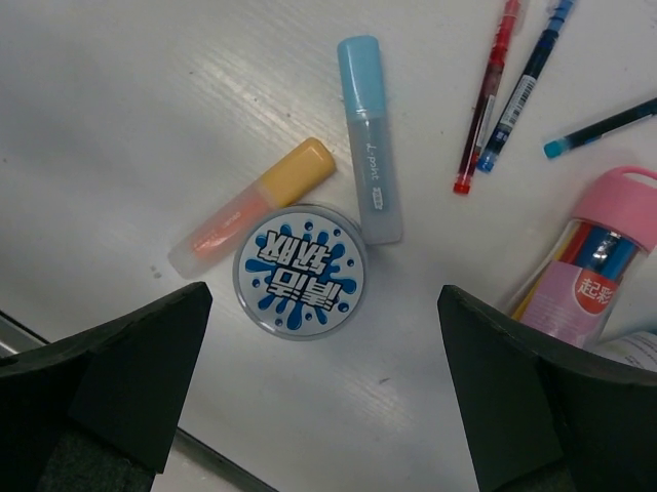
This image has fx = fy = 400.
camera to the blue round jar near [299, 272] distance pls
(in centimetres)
Looks like 18.5 cm.
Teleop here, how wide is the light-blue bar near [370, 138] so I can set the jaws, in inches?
Approximately 0.9 in.
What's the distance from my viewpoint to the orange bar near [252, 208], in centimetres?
Estimated at 23.8 cm.
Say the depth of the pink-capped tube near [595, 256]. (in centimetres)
The camera is 21.2 cm from the pink-capped tube near [595, 256].
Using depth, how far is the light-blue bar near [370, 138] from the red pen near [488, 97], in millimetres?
Close to 73 mm.
